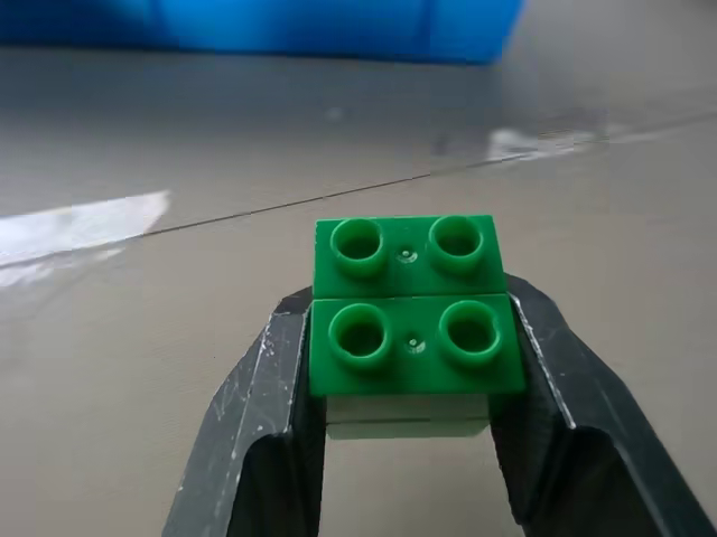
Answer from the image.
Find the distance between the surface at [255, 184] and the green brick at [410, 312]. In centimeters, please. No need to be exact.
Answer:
The estimated distance from the green brick at [410, 312] to the surface at [255, 184] is 13 centimeters.
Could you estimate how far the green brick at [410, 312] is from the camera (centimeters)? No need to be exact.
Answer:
Measured from the camera, the green brick at [410, 312] is 7 centimeters away.
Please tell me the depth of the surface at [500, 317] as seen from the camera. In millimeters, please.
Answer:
From where the picture was taken, the surface at [500, 317] is about 72 millimeters away.
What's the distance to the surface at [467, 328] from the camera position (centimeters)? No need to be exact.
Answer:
In camera coordinates, the surface at [467, 328] has a depth of 7 centimeters.
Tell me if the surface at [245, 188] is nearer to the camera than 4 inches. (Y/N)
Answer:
N
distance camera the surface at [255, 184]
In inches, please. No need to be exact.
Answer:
The surface at [255, 184] lies at roughly 7 inches from the camera.
